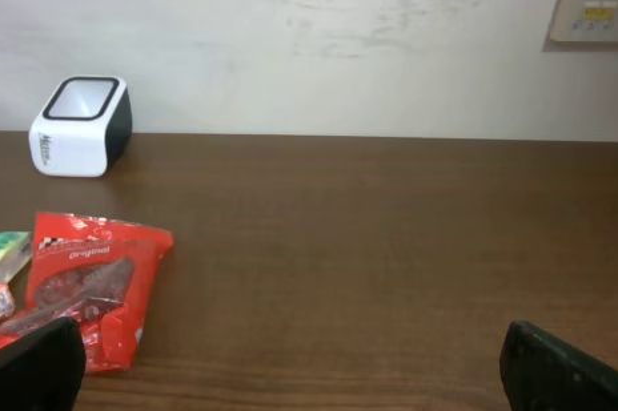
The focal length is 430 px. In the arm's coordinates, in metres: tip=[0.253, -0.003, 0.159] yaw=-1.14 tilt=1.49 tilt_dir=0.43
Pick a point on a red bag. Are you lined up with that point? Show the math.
Red bag: pixel (97, 253)
Going straight down, the gripper lands: below the picture
Error right in the picture ~ -0.149 m
Error up in the picture ~ 0.198 m
Picture right, in the arm's axes = (cos(yaw), sin(yaw)) = (cos(-1.14), sin(-1.14)) = (0.418, -0.909)
Picture up, in the arm's axes = (-sin(yaw), cos(yaw)) = (0.909, 0.418)
Move = error right * picture right + error up * picture up = -0.149 * (0.418, -0.909) + 0.198 * (0.909, 0.418) = (0.118, 0.218) m
Target = tip + move = (0.253, -0.003) + (0.118, 0.218) = (0.371, 0.215) m
Distance to move = sqrt(0.118**2 + 0.218**2) = 0.248 m
Lined up (within 0.02 m)? 0.248 >= 0.02, so no
